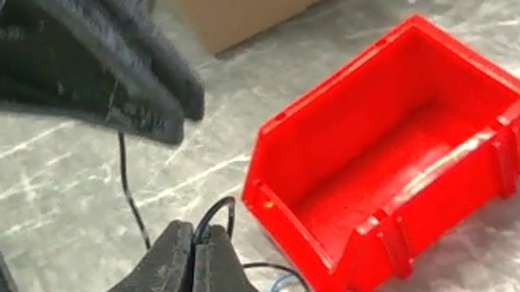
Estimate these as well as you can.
Q1. Does the red plastic bin at column 393, row 149 measure wider than 0.091 m?
A1. yes

Q2. hey, quick one: which side does the red plastic bin at column 393, row 149 need to scoot toward to be centred horizontally in the picture?
A2. left

